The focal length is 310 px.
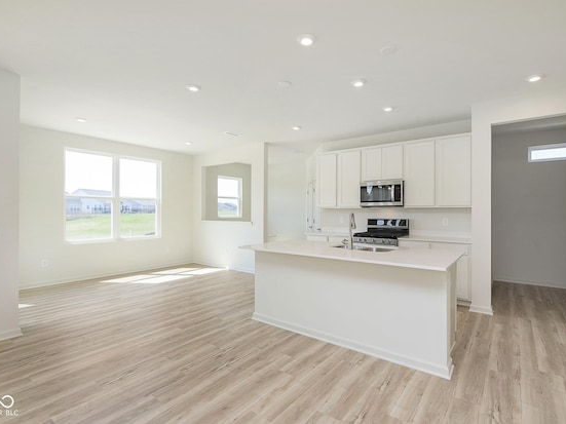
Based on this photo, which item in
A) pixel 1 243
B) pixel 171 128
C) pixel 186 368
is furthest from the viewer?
pixel 171 128

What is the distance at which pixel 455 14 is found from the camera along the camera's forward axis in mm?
2053

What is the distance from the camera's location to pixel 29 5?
2.16 meters

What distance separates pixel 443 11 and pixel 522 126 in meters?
3.70

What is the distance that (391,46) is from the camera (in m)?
2.48

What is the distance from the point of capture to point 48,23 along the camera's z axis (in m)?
2.34

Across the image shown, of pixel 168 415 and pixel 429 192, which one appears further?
pixel 429 192

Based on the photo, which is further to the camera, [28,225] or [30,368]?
[28,225]

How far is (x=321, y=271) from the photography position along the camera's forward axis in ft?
10.1

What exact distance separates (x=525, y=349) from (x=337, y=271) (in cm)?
187

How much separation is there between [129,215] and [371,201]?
4.89 m

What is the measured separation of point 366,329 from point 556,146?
4.80 m

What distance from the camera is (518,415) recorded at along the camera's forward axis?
1839 mm

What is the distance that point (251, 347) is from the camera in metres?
2.91

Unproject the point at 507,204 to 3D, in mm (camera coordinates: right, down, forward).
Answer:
(4053, -128, 5262)

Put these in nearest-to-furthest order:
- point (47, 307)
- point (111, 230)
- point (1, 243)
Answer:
point (1, 243) → point (47, 307) → point (111, 230)

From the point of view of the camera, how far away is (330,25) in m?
2.23

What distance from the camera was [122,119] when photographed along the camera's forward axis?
4.69 meters

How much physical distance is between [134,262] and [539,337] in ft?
22.0

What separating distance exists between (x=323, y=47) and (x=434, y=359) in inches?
107

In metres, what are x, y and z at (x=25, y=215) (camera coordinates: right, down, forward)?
(-4.13, 0.05, 5.15)

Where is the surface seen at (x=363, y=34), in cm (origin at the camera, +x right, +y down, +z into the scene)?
(63, -138, 234)

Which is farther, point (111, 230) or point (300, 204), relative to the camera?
point (300, 204)
